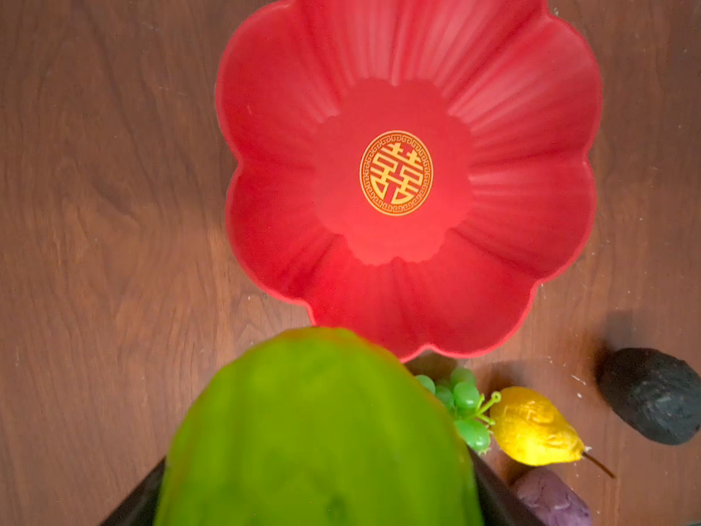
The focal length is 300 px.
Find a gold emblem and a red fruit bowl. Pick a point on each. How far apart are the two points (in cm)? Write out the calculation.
Gold emblem: at (396, 167), depth: about 22.7 cm
Red fruit bowl: at (411, 117), depth: about 22.3 cm
Difference in the image plane: about 3.6 cm
Depth difference = 22.7 - 22.3 = 0.4 cm
Straight-line distance = sqrt(difference in the image plane^2 + depth difference^2) = sqrt(3.6^2 + 0.4^2) = 3.6 cm
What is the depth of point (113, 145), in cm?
20.0
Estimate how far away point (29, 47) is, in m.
0.186
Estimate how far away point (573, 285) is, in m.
0.267
